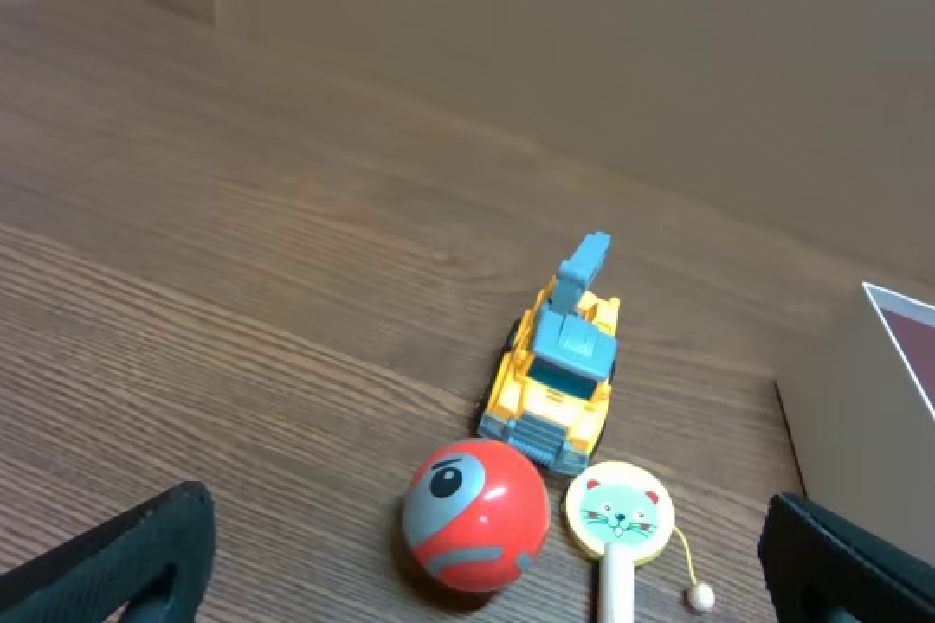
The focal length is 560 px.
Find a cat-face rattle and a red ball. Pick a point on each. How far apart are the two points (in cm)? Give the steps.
Cat-face rattle: pixel (619, 507), depth ≈ 26.5 cm
Red ball: pixel (477, 513), depth ≈ 20.3 cm
Difference across the image ≈ 6.8 cm
Depth difference = 26.5 - 20.3 = 6.2 cm
Total distance = √(difference across the image² + depth difference²) = √(6.8² + 6.2²) = 9.2 cm
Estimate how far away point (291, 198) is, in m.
0.410
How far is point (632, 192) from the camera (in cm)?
56.8
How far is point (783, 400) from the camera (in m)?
0.382
